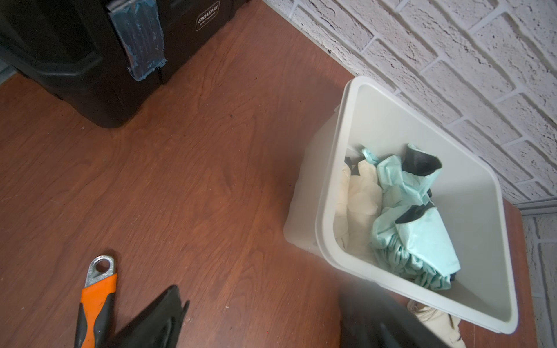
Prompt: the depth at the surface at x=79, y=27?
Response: Approximately 5.8 inches

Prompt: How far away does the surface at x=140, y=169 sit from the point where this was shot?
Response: Approximately 10.2 inches

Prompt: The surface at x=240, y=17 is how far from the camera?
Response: Approximately 15.1 inches

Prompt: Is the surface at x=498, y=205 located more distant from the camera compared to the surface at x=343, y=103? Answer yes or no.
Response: Yes

